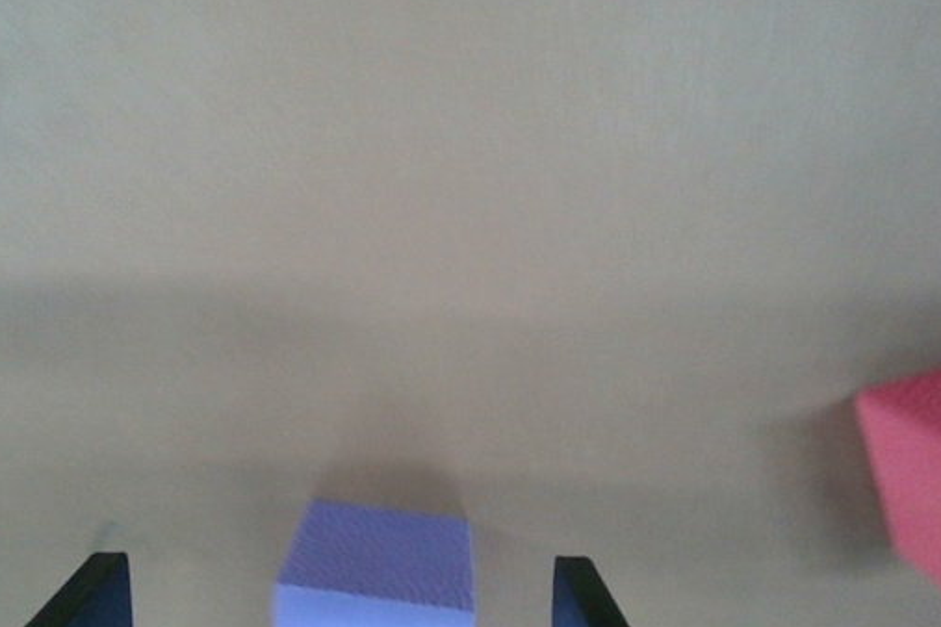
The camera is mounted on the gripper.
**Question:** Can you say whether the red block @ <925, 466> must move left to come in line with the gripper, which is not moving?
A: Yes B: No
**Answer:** A: Yes

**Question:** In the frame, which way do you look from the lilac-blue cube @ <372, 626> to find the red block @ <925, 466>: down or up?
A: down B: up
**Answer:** B: up

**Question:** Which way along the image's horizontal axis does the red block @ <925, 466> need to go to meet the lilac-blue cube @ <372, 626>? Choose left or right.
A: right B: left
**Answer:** B: left

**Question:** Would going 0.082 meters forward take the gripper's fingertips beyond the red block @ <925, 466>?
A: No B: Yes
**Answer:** B: Yes

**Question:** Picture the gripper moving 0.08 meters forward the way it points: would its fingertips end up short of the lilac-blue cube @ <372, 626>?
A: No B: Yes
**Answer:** A: No

